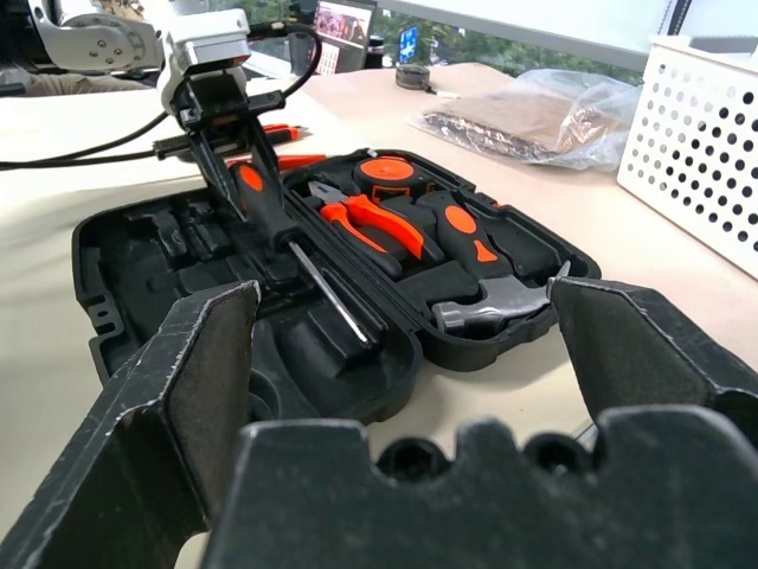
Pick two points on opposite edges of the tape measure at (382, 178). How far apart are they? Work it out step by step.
Real size ≈ 6.0 cm
Edges: (356, 181), (426, 175)
Size in pixels = sqrt((426 - 356)^2 + (181 - 175)^2) = 70 px
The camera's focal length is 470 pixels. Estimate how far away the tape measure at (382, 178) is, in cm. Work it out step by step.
Depth = focal length * real size / size in pixels = 470 * 6.0 / 70 = 40.3 cm
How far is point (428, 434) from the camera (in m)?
0.233
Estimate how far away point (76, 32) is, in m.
0.312
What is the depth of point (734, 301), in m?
0.340
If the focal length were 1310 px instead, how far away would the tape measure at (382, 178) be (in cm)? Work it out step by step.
Depth = focal length * real size / size in pixels = 1310 * 6.0 / 70 = 112.3 cm
